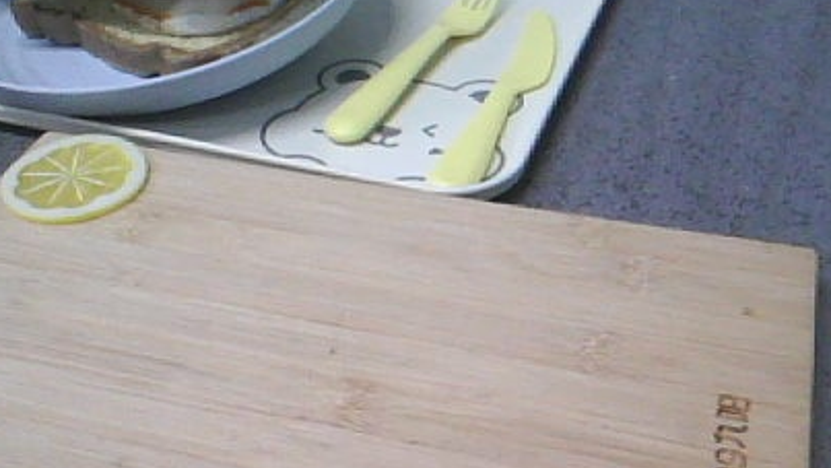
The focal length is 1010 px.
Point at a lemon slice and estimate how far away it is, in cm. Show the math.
Location: (75, 178)
Endpoints: (2, 197), (146, 161)
Apparent size = √((146 − 2)² + (197 − 161)²) = 148 px
True size ≈ 5.9 cm
Depth = focal length × true size / apparent size = 1010 × 5.9 / 148 = 40.3 cm
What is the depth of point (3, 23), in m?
0.520
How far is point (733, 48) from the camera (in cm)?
53.0
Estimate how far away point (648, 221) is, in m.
0.426
